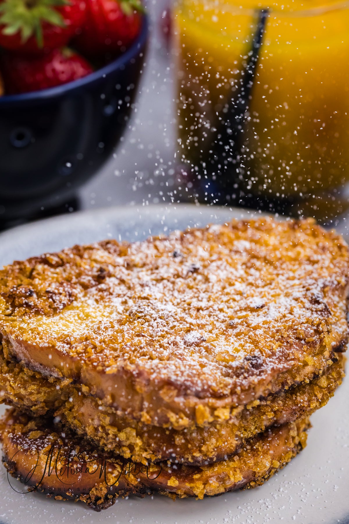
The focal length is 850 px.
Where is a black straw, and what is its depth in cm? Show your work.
Position in the image: (238, 107)
Endpoints: (216, 173), (267, 9)
Size in pixels = √((267 - 216)² + (173 - 9)²) = 172 px
True size ≈ 8.0 cm
Distance from the camera = focal length × true size / size in pixels = 850 × 8.0 / 172 = 39.5 cm
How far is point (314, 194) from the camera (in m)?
0.429
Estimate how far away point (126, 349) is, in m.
0.294
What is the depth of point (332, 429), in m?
0.322
